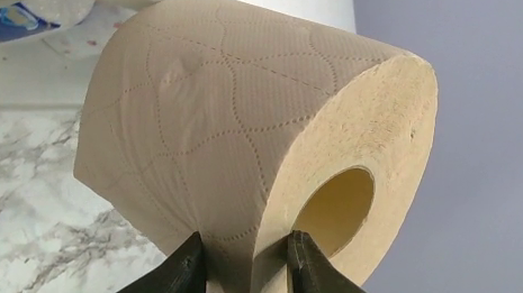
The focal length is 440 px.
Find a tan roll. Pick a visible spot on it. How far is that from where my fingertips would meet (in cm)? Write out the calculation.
Where the fingertips would meet: pixel (247, 239), depth ≈ 14.9 cm
Tan roll: pixel (243, 125), depth ≈ 12.2 cm
Forward = object depth - fingertip depth = 12.2 - 14.9 = -2.7 cm
Right of the fingertips ≈ 0.0 cm
Down from the fingertips ≈ -3.5 cm
Distance = √(forward² + right² + down²) = √((-2.7)² + 0.0² + (-3.5)²) = 4.4 cm
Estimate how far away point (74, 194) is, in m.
0.57
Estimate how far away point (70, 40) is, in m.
0.46
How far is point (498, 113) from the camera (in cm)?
64.5
